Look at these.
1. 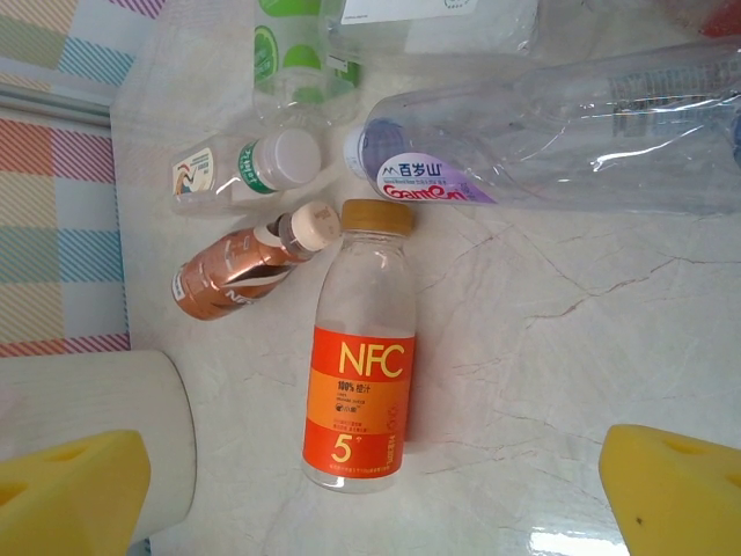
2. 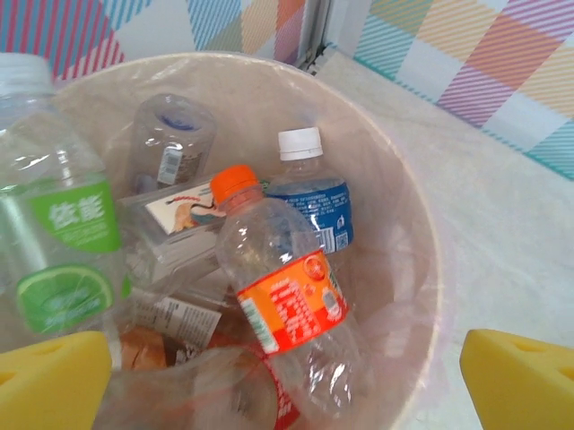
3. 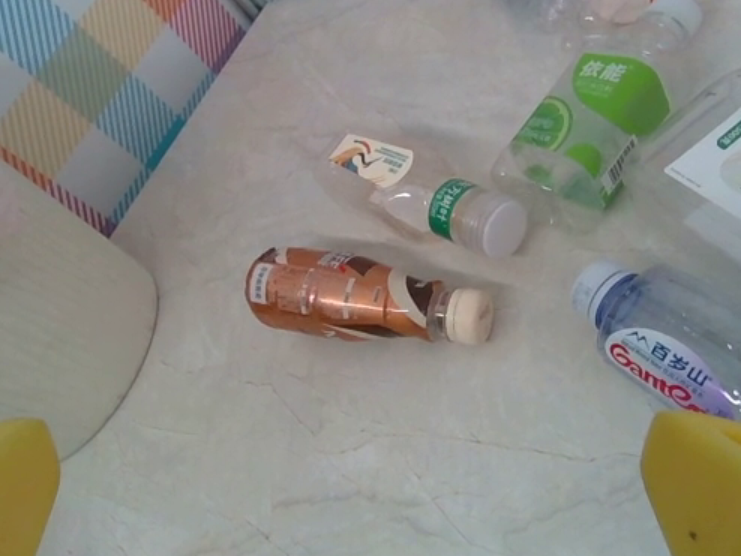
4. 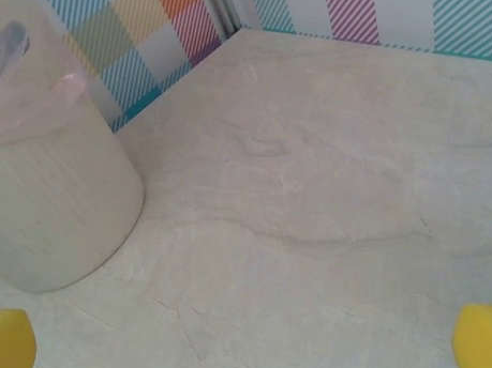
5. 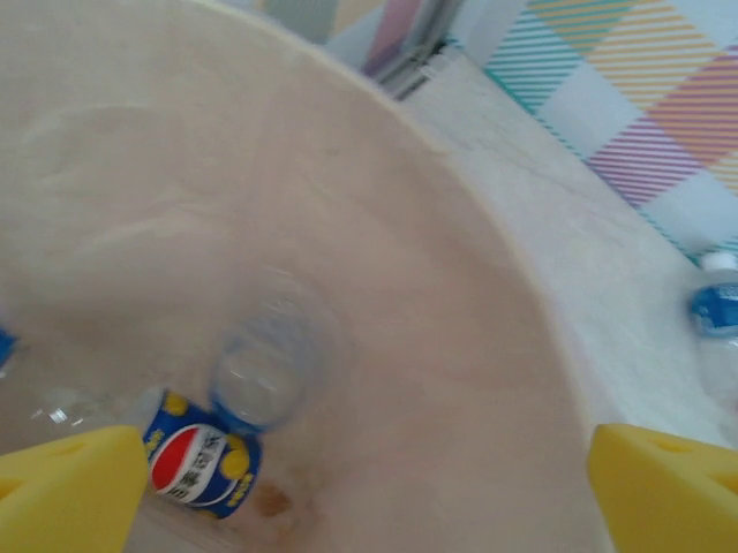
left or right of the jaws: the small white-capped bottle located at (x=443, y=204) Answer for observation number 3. Right.
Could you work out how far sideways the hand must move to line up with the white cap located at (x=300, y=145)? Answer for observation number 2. 0.5 in to the right.
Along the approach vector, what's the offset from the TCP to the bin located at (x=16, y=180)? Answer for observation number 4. 11.1 in.
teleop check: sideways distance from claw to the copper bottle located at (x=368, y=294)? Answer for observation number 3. 0.6 in to the right.
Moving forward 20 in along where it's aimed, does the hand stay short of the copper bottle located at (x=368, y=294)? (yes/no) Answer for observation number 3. No.
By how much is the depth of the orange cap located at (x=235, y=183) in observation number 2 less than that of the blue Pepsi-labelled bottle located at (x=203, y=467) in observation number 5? 2.0 in.
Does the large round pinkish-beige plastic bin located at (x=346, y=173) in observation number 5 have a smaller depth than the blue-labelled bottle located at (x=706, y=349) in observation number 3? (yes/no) Yes.
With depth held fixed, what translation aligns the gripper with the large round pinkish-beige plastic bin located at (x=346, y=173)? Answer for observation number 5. 0.2 in to the left; 1.4 in up.
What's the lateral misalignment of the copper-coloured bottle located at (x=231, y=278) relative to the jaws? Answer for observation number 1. 4.0 in to the left.
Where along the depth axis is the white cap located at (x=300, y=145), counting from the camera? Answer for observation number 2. 9.5 in.
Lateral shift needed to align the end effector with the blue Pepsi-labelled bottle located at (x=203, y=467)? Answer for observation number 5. 3.7 in to the left.
